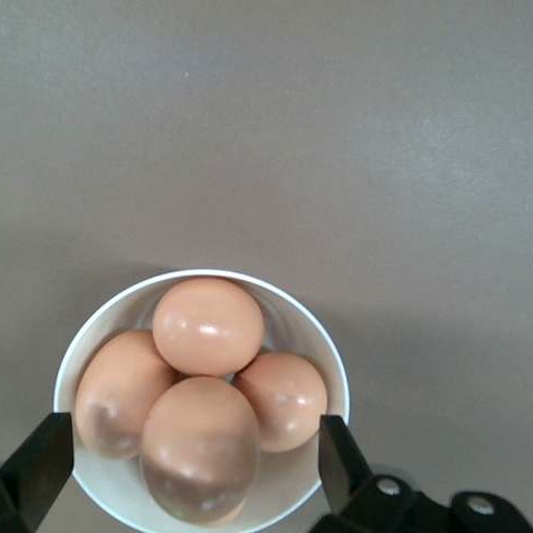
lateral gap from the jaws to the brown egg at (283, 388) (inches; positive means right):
1.3
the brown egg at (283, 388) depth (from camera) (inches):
6.6
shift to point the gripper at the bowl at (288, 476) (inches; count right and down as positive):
(1.4, 1.2)
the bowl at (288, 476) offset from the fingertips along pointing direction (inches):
0.6
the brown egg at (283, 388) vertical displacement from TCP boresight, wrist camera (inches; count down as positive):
-0.5
